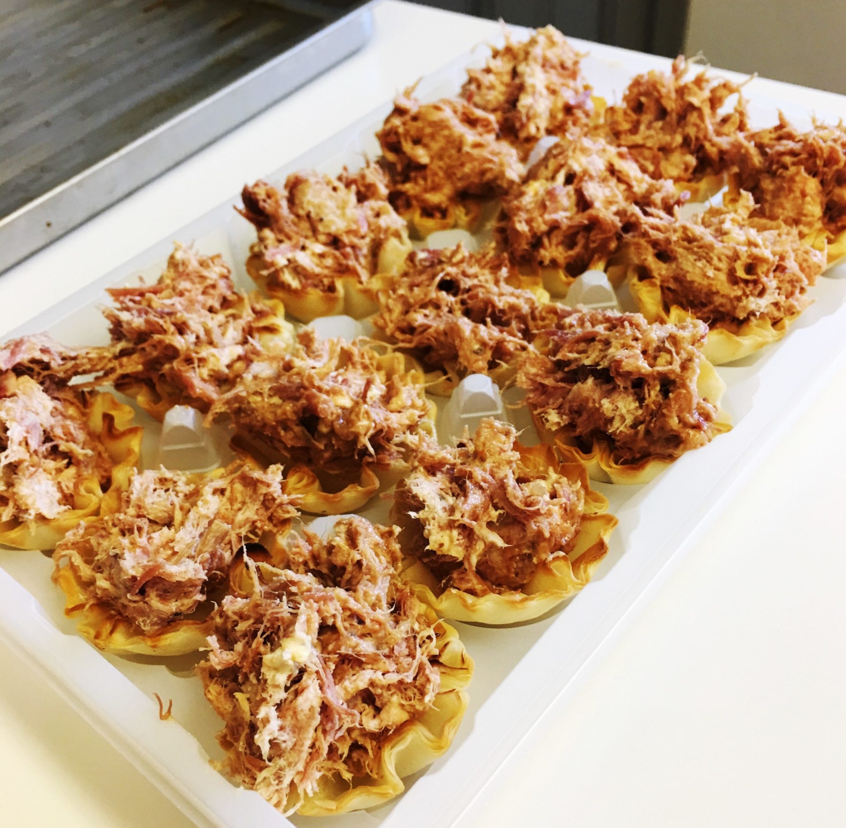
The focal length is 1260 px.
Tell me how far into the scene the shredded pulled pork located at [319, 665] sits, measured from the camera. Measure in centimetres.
~19.8 cm.

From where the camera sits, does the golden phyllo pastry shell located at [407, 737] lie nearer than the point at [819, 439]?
Yes.

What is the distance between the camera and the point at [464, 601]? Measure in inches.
~8.7 in.

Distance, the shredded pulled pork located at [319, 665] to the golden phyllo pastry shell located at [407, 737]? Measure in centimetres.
~1.9 cm.

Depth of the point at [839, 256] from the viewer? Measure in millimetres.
~290 mm.

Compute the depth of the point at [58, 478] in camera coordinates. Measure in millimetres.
~247 mm.

